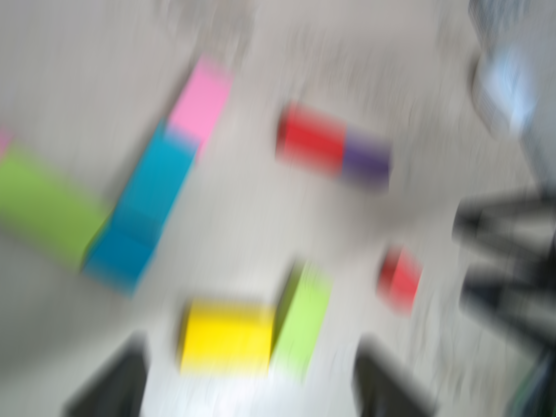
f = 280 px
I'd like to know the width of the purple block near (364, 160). Just about 3.3 centimetres.
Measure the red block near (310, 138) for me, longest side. Roughly 6.2 centimetres.
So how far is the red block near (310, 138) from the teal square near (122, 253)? About 16.3 centimetres.
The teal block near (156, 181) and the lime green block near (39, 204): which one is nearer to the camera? The closer one is the lime green block.
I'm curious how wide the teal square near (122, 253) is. I'd say 3.0 centimetres.
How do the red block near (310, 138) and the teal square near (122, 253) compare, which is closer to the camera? Looks like the teal square.
